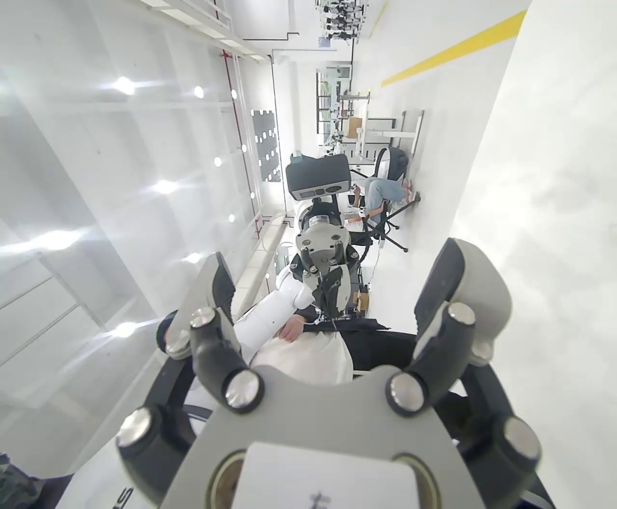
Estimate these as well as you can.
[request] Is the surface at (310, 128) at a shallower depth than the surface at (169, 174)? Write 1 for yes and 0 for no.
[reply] 0
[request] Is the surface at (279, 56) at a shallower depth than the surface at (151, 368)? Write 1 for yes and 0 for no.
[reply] 0
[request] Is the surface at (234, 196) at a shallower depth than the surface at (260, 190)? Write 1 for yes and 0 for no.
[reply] 1
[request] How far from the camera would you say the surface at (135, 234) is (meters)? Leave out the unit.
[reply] 3.91
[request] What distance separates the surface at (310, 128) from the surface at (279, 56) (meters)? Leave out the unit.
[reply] 2.01
